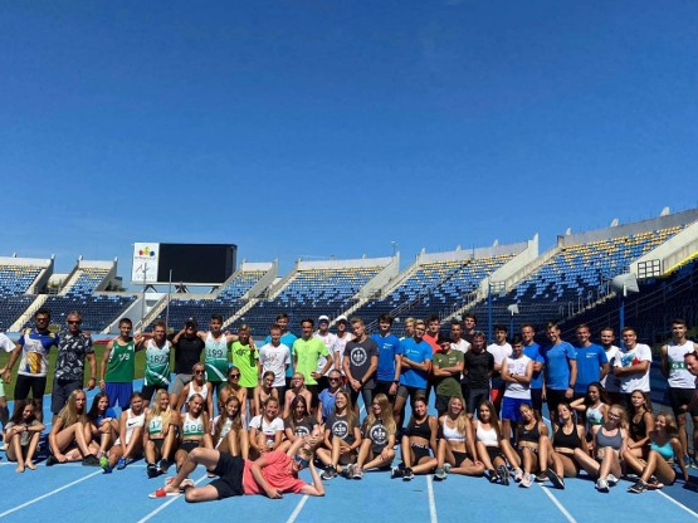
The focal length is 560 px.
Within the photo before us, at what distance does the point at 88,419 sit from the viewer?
7.48 meters

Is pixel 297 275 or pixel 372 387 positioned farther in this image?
pixel 297 275

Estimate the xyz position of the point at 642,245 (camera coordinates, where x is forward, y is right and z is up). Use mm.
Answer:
(30537, 15576, 829)

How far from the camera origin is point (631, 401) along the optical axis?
723 cm

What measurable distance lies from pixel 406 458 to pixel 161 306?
4292 centimetres

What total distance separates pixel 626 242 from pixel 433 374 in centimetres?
2850

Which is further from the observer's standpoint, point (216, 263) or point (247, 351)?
point (216, 263)

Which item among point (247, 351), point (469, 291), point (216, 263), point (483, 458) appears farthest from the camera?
point (216, 263)

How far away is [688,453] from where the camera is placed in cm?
784

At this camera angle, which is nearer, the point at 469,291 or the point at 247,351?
the point at 247,351

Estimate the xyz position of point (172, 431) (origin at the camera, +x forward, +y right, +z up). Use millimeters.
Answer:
(6964, -2205, -2135)

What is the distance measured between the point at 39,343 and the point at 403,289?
117 feet

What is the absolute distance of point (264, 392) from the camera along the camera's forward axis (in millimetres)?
7768

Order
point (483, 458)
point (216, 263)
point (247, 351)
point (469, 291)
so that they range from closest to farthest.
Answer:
point (483, 458)
point (247, 351)
point (469, 291)
point (216, 263)

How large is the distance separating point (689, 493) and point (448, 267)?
1471 inches

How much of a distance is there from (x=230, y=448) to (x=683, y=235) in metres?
28.7

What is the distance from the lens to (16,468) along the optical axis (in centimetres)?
687

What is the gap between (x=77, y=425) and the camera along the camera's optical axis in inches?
290

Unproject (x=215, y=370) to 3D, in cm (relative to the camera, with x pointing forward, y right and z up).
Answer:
(813, -194, -159)

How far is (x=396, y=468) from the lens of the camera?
6.91 meters

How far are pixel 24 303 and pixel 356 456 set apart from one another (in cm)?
4948

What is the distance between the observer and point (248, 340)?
325 inches

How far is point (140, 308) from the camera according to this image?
46.6 m
